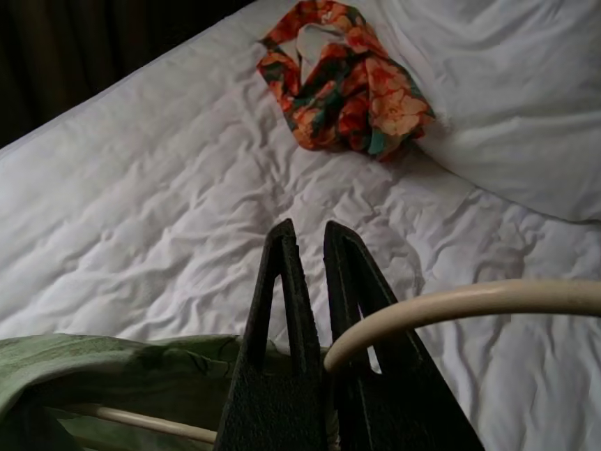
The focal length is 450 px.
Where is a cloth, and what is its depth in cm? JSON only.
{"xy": [355, 107], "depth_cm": 77.7}
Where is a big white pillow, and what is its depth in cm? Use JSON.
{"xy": [572, 86], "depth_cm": 67.2}
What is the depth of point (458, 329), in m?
0.625
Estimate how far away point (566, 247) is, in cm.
73.0
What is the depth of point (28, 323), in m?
0.575
